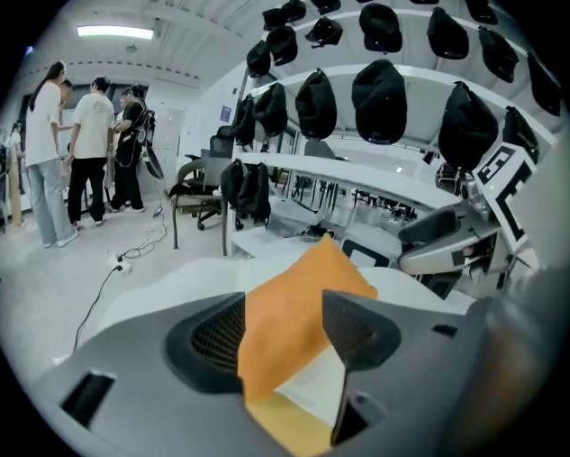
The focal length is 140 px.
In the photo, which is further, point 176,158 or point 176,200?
point 176,158

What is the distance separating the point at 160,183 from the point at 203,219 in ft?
6.988

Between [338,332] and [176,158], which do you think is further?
[176,158]

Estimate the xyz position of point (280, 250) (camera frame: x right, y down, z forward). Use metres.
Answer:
(-0.025, 0.121, 0.752)

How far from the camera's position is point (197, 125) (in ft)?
7.953

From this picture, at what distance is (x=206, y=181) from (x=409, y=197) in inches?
51.42

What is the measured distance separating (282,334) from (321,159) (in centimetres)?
47.4

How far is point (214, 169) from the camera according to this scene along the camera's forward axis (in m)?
1.049

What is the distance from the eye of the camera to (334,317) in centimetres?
7.8

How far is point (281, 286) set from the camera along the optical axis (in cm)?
21.0

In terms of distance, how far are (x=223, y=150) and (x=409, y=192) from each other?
67.50 inches

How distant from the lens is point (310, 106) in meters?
0.330

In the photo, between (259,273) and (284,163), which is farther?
(284,163)

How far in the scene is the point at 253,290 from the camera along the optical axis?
22.3 centimetres

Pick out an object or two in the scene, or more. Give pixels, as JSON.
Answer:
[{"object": "cable", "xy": [96, 295]}]

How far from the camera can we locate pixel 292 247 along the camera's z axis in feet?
2.609

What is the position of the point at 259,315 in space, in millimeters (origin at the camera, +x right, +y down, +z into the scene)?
(-37, 129, 179)

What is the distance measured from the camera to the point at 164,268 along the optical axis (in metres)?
0.628
